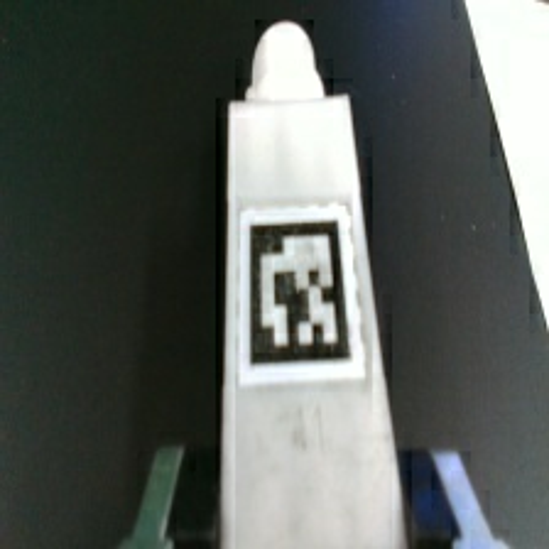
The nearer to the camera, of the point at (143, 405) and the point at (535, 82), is the point at (143, 405).
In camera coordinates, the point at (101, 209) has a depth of 121mm.
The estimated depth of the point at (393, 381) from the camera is 111mm.
